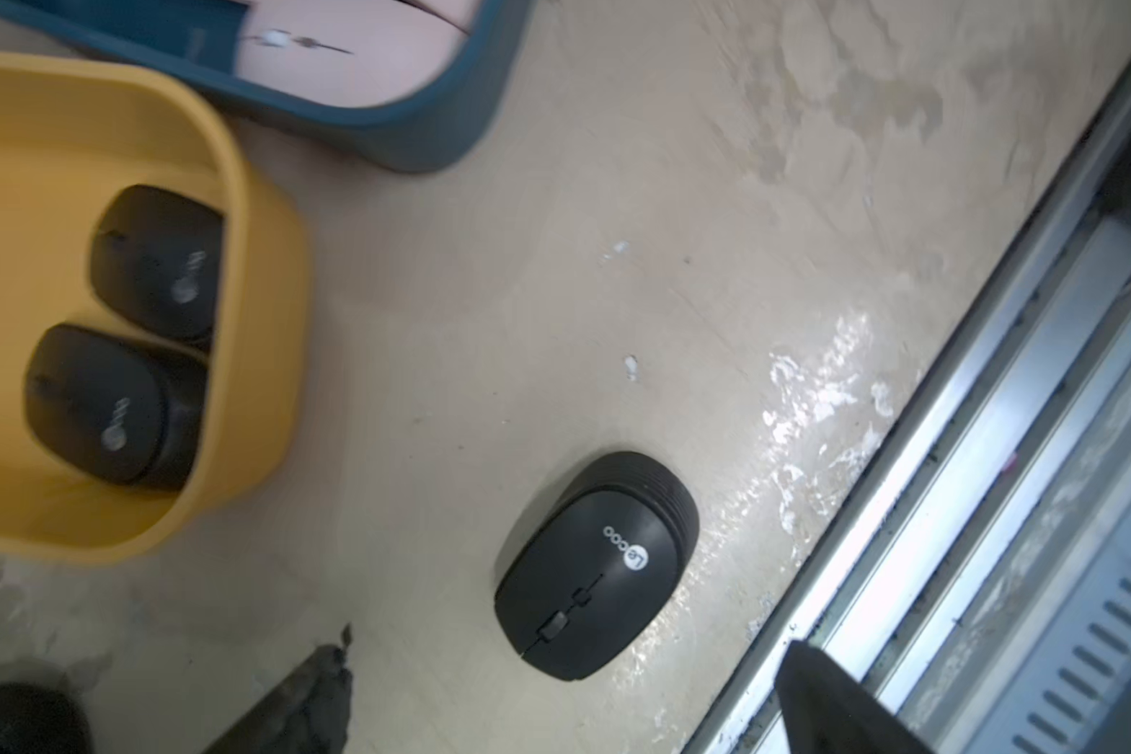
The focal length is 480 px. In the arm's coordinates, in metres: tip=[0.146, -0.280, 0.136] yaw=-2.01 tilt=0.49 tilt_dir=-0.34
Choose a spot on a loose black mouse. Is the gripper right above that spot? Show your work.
Loose black mouse: at (598, 570)
Where the gripper would land: (591, 537)
Offset right in the picture ≈ 0.003 m
Offset up in the picture ≈ -0.013 m
Picture right, in the arm's axes = (cos(yaw), sin(yaw)) = (cos(-2.01), sin(-2.01)) = (-0.425, -0.905)
Picture up, in the arm's axes = (-sin(yaw), cos(yaw)) = (0.905, -0.425)
Move = offset right * picture right + offset up * picture up = 0.003 * (-0.425, -0.905) + (-0.013) * (0.905, -0.425) = (-0.013, 0.003) m
New position = tip + move = (0.146, -0.280) + (-0.013, 0.003) = (0.133, -0.277) m
Length of the move = sqrt((-0.013)^2 + 0.003^2) = 0.013 m
Lined up (within 0.02 m)? 0.013 < 0.02, so yes
